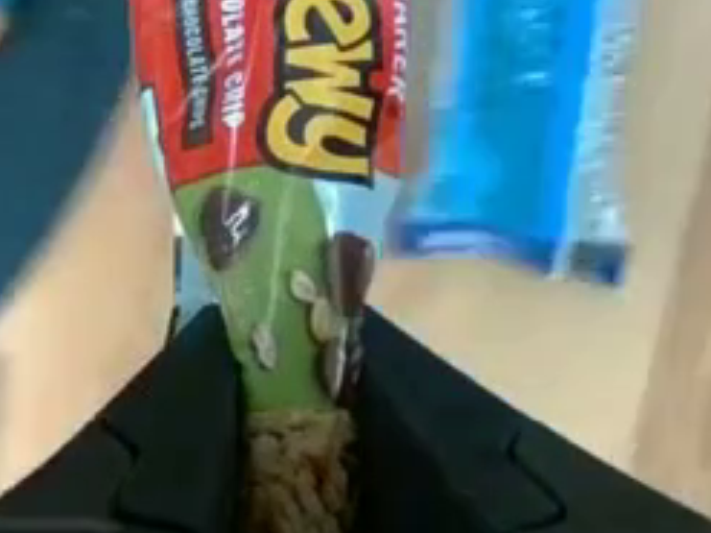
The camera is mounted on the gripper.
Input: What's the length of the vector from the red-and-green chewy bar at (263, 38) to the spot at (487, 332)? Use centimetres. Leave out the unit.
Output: 11.9
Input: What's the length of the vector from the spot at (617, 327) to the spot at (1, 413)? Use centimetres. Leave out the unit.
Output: 13.0
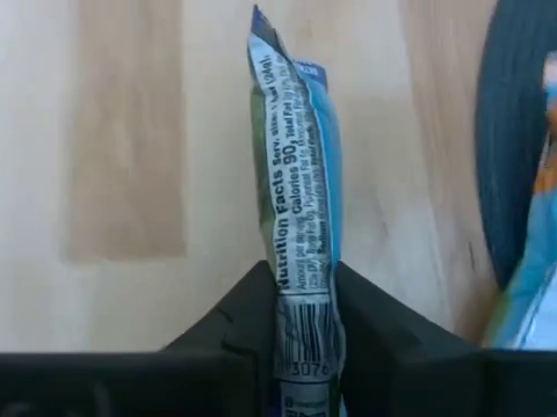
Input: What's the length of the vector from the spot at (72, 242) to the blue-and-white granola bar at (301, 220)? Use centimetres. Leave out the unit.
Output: 9.4
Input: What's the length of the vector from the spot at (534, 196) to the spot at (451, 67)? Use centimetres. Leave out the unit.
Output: 5.7
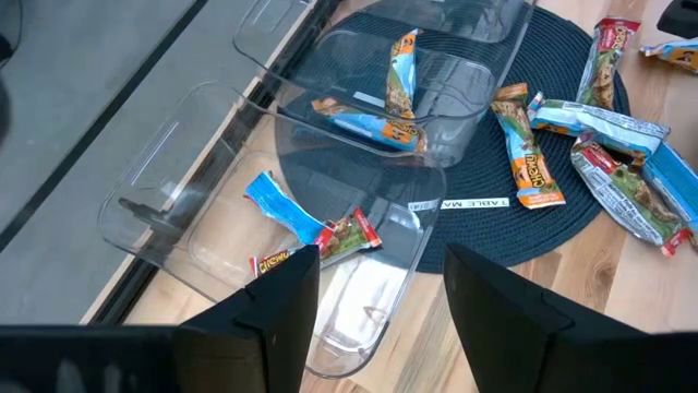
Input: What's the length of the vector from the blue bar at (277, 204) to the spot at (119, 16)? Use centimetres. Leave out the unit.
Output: 223.8
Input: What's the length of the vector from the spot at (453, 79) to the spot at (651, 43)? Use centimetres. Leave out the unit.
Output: 22.3
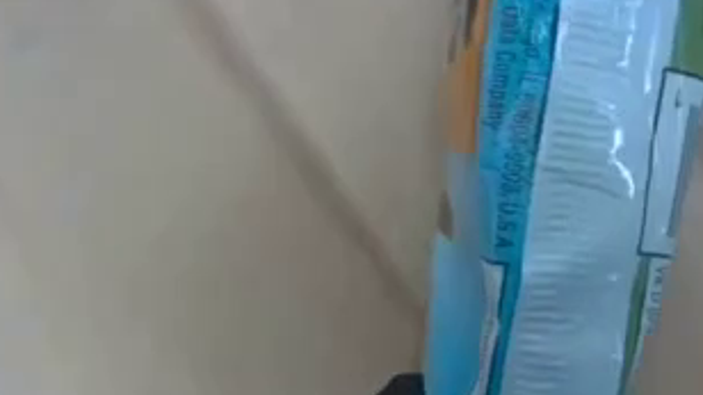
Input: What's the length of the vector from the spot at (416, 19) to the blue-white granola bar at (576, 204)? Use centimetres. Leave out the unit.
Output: 4.4
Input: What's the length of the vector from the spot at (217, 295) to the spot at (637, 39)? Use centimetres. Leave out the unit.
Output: 7.0
